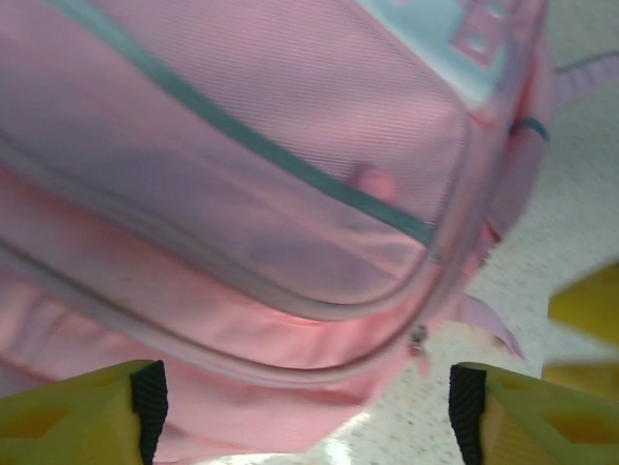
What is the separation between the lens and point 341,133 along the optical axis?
0.565 ft

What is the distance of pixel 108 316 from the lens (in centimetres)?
13.9

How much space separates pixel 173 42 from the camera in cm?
15.2

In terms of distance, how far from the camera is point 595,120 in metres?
0.423

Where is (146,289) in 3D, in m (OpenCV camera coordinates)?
(-0.057, 0.020, 0.142)

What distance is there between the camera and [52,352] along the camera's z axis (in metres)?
0.138

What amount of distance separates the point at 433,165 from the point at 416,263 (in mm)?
47

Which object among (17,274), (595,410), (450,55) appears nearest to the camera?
(595,410)

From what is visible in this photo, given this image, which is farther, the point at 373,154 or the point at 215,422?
the point at 373,154

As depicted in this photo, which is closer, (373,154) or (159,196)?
(159,196)

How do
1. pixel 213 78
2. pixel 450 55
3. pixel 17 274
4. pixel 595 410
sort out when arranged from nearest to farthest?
pixel 595 410 < pixel 17 274 < pixel 213 78 < pixel 450 55

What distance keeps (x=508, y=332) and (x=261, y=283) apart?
270 mm

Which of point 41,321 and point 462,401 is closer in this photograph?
point 462,401

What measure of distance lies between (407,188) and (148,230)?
10.8 cm

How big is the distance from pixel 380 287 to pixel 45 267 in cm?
12.2

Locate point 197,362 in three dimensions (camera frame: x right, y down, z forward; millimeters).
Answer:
(-40, 47, 146)

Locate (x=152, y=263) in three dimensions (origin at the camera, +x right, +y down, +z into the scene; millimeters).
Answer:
(-55, 11, 142)

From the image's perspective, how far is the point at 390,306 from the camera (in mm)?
171

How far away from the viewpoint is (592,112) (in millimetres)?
423

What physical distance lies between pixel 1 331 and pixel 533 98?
34.1 cm

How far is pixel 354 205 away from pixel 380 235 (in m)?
0.016

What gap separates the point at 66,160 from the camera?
0.136m

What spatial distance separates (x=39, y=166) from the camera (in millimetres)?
133
